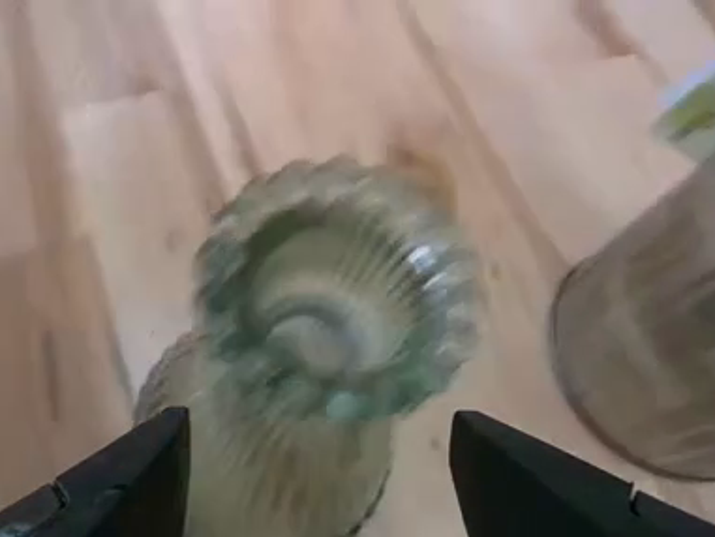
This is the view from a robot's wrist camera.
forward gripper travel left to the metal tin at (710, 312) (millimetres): 29
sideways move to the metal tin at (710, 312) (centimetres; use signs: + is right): 8.5
